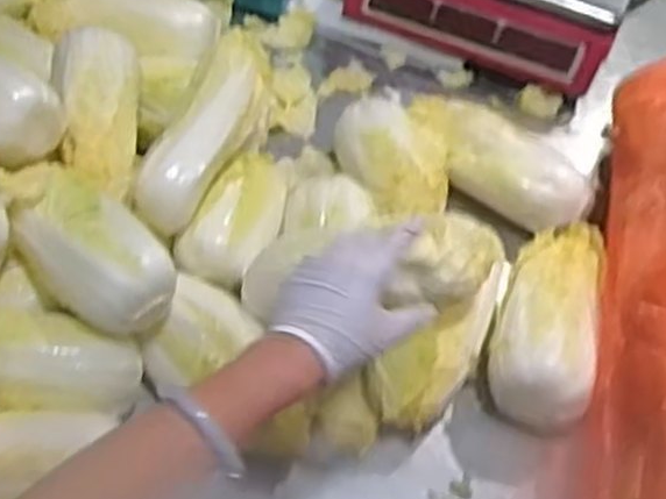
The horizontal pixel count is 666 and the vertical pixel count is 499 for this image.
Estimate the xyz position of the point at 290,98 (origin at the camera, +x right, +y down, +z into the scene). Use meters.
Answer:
(-0.049, -0.170, 1.024)

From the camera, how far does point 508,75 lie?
3.556ft

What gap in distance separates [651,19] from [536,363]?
2.235ft

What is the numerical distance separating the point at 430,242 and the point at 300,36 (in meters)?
0.442

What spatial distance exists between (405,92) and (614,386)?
43.4 cm

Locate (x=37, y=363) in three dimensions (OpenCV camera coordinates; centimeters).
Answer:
(-23.9, 9.3, 70.6)

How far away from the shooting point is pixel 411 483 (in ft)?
2.539

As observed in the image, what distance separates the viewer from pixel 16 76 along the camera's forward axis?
748 millimetres

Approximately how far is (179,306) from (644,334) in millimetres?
382

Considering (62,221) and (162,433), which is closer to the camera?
(162,433)

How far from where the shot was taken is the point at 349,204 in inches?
33.39

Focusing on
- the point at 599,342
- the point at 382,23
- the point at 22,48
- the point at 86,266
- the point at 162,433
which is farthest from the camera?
the point at 382,23

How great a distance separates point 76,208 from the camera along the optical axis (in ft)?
2.308

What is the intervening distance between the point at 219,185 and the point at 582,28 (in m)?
0.441

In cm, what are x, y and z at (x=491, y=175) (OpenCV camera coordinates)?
(15.5, -7.4, 93.9)

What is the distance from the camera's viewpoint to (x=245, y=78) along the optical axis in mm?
853

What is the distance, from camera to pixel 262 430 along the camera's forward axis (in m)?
0.733

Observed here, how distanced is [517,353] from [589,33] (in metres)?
0.418

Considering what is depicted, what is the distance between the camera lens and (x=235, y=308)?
0.760m

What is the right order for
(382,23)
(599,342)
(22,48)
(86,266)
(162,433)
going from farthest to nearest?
(382,23) > (22,48) > (599,342) > (86,266) > (162,433)

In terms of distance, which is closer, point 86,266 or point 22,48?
point 86,266

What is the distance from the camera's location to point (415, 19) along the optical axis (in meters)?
1.076

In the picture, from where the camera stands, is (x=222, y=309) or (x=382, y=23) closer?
(x=222, y=309)
